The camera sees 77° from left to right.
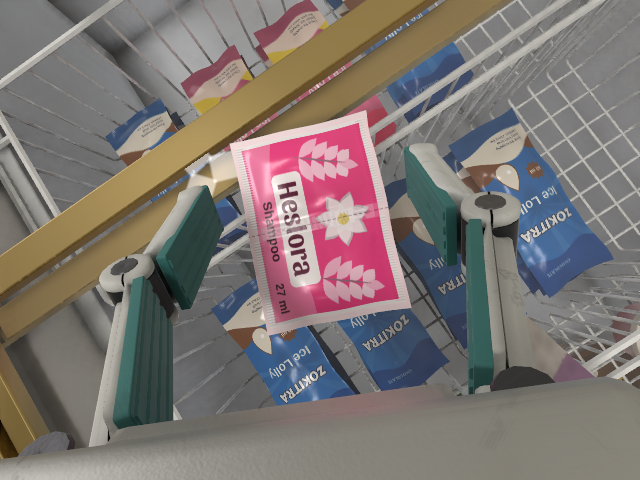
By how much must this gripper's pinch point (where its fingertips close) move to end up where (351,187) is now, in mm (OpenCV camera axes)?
(22, -13, 42)

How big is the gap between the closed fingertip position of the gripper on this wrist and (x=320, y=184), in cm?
4.6

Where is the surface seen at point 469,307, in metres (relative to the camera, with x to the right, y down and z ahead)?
(0.034, 0.015, 0.090)

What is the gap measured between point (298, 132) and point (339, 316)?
102 millimetres

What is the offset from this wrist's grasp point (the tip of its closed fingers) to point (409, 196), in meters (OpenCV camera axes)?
(0.045, -0.005, 0.008)

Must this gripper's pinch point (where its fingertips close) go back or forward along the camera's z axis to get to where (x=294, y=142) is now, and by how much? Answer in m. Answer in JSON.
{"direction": "forward", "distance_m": 0.047}

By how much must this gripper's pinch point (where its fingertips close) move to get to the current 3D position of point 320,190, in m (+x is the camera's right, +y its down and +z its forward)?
(0.005, -0.012, 0.043)

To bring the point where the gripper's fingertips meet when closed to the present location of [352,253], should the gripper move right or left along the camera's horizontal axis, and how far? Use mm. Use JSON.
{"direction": "right", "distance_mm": 22}

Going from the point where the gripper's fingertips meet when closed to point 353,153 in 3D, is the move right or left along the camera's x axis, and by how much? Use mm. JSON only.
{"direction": "right", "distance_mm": 23}

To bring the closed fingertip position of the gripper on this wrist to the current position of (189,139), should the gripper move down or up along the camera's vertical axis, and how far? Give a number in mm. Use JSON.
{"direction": "up", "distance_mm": 42}

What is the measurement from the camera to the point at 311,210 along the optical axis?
21.6cm

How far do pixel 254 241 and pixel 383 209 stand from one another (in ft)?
0.236

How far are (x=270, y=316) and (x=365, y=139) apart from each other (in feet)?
0.355

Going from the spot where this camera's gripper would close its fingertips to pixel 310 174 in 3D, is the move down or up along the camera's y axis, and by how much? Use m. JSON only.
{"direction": "up", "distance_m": 0.020}

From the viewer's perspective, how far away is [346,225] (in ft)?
0.702

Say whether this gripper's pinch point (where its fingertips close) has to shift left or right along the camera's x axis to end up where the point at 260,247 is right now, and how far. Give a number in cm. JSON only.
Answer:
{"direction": "left", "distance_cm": 2.8}

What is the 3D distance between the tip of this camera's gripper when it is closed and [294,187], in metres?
0.047

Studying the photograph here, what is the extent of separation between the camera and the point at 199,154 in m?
0.225

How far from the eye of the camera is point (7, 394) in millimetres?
226

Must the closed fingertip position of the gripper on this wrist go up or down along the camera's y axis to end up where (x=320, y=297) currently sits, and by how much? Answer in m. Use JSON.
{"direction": "down", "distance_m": 0.045}
